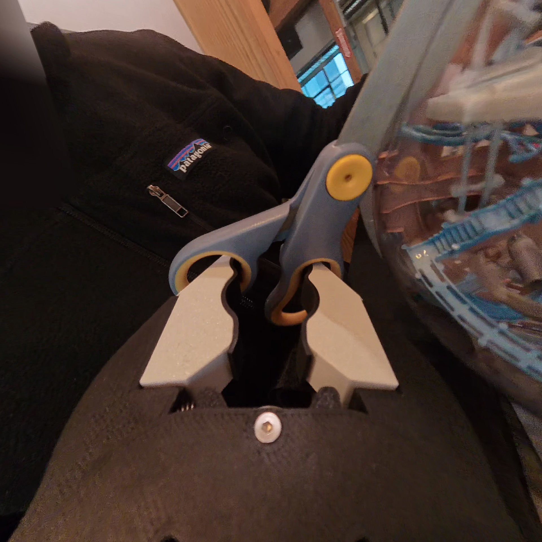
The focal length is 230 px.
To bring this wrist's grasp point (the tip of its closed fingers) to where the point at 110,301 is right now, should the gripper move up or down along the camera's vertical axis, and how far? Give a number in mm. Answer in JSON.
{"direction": "down", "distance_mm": 34}

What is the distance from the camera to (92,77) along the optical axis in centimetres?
18.9

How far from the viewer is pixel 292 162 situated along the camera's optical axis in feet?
1.101

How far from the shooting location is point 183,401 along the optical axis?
0.199ft

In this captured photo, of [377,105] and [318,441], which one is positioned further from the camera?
[377,105]

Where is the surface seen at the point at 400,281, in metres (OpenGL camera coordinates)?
(0.073, -0.006, -0.129)

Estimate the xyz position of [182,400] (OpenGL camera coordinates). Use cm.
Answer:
(-2.3, -3.4, -6.0)

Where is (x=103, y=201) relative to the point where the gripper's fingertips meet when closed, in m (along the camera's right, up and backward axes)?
(-0.122, 0.035, -0.013)

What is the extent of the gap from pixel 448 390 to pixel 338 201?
68mm

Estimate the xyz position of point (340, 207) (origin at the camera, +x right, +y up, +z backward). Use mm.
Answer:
(28, 25, -90)

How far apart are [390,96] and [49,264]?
18.5 cm

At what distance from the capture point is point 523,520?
9.3 centimetres

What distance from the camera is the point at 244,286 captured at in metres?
0.122

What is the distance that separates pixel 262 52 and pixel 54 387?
0.865 metres

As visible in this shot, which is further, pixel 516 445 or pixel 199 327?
pixel 516 445

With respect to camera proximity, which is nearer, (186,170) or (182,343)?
(182,343)

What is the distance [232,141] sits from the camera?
24.9 centimetres

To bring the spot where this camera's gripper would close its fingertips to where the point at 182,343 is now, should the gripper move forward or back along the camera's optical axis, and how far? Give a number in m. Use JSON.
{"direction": "back", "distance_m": 0.080}

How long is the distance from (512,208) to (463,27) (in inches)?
2.23

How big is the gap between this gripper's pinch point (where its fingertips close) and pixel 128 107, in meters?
0.179

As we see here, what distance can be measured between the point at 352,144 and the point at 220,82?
0.922 ft

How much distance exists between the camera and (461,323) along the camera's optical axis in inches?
3.87

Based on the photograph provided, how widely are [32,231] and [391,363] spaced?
0.674ft

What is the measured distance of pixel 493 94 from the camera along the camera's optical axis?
68mm

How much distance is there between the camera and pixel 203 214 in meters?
0.202

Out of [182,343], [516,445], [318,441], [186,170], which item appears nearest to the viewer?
[318,441]

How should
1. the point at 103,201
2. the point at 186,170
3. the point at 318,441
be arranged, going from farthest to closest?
the point at 186,170 → the point at 103,201 → the point at 318,441
